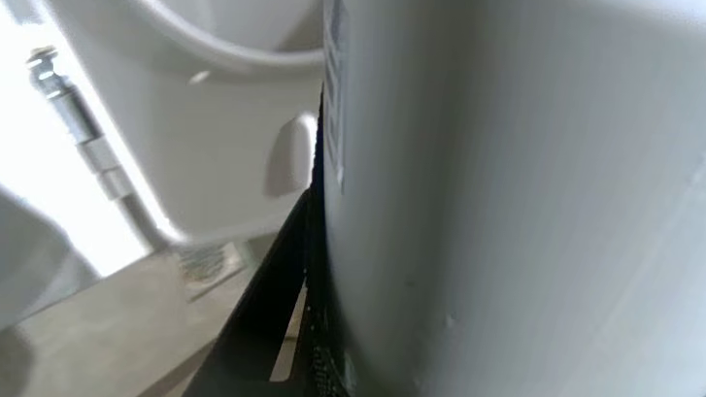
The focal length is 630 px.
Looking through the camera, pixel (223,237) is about 38.3 cm away.
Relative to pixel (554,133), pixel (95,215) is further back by 37.9 cm.
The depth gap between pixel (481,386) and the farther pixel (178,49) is 27.5 cm.
